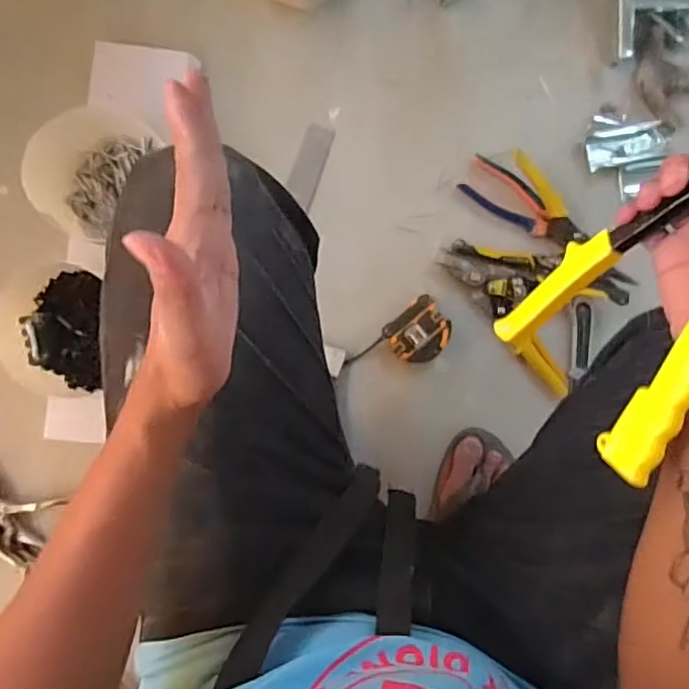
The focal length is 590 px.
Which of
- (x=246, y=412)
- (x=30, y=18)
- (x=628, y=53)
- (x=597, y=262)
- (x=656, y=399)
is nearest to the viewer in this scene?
(x=656, y=399)

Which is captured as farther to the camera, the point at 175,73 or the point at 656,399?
the point at 175,73

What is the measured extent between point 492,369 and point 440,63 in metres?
0.402

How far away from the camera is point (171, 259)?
26.7 cm

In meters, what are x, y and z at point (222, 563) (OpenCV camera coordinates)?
(-0.080, 0.149, 0.421)

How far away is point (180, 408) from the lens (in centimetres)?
33.8

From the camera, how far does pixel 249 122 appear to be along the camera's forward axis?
0.763 m

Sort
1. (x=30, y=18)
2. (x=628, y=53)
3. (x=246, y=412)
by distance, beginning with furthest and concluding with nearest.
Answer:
(x=30, y=18) > (x=628, y=53) > (x=246, y=412)

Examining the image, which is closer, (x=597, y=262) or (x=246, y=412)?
(x=597, y=262)

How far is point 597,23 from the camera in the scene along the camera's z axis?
73.5cm

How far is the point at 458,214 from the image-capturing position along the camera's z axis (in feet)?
2.408

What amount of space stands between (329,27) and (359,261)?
1.010 feet

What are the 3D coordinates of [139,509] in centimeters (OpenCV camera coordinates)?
(-11.2, 9.2, 35.1)

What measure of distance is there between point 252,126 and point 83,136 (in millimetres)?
192

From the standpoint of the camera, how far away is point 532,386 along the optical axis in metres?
0.725

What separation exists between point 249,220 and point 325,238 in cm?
33.8

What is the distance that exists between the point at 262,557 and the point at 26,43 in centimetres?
71.4

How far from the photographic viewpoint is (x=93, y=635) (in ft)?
1.161

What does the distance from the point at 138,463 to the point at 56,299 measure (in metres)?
0.457

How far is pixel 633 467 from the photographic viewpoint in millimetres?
327

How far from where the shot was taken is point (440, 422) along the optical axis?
2.432 feet

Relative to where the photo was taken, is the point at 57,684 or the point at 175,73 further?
the point at 175,73

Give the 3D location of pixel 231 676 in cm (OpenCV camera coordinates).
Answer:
(-6.7, 20.4, 38.2)
